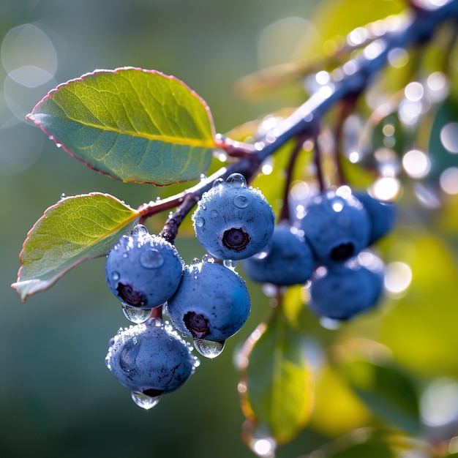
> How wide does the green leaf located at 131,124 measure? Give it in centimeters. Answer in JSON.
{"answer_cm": 1.8}
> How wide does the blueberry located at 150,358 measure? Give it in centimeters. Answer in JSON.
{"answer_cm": 1.4}
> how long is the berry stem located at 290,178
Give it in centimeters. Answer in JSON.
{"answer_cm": 1.6}
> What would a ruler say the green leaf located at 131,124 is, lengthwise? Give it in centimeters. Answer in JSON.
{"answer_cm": 3.0}
